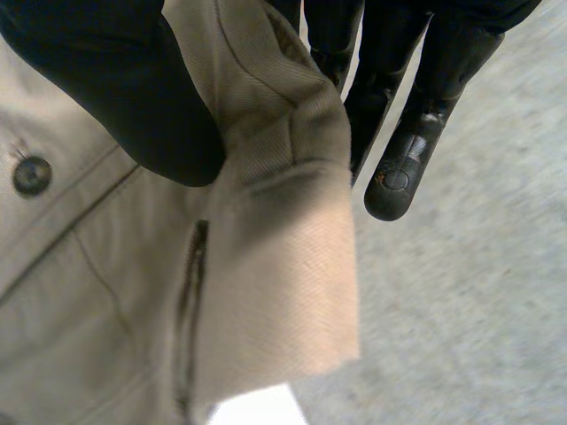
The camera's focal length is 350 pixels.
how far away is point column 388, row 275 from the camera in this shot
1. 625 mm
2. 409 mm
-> 1
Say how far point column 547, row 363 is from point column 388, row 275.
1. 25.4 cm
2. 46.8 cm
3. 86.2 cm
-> 1
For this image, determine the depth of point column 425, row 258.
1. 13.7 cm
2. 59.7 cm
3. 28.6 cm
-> 2
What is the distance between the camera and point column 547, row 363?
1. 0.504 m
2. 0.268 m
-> 1
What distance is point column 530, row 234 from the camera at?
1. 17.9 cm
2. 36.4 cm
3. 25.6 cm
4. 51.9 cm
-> 4
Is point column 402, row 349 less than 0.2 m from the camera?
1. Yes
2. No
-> 2
